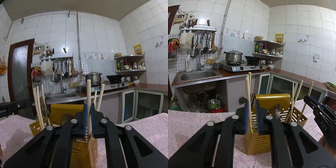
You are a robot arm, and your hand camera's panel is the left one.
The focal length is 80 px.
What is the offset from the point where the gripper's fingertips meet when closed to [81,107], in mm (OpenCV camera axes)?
(-14, 16, 47)

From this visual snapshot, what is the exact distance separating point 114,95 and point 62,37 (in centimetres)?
143.1

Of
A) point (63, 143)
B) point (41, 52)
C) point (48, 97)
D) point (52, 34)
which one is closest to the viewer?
point (63, 143)

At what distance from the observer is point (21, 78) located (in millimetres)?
1177

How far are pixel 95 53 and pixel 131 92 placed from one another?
1017 millimetres

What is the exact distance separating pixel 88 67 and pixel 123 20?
189.7cm

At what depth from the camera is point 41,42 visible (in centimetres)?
123.3

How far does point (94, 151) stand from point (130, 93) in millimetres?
1251

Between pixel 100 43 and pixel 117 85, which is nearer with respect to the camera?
pixel 117 85

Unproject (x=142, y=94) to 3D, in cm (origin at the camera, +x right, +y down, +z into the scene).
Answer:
(94.1, 16.6, 101.9)

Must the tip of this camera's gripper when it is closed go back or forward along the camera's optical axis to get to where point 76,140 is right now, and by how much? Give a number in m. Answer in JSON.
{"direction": "back", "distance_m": 0.030}

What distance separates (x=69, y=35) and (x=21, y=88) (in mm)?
1410

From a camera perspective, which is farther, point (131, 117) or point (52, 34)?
point (52, 34)

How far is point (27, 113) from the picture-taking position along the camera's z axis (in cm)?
121.6

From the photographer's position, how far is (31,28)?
113.2cm

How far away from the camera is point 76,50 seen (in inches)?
57.04

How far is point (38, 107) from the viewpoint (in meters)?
0.185

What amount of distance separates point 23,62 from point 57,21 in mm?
1121

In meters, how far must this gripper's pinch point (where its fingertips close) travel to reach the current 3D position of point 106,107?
1.044

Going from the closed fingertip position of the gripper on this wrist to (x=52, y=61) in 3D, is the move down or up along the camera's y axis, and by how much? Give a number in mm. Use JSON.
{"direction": "up", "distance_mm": 412}

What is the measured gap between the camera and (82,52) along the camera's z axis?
147.7cm

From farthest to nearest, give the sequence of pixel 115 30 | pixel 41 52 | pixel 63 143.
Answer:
1. pixel 115 30
2. pixel 41 52
3. pixel 63 143

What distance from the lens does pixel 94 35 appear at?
154.2 cm

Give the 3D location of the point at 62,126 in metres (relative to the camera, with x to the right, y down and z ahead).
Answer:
(-0.021, 0.042, 0.068)

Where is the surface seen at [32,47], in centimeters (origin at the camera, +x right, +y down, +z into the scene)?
(-100.7, -71.0, 118.8)

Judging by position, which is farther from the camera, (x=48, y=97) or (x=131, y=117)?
(x=131, y=117)

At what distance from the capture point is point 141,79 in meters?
1.505
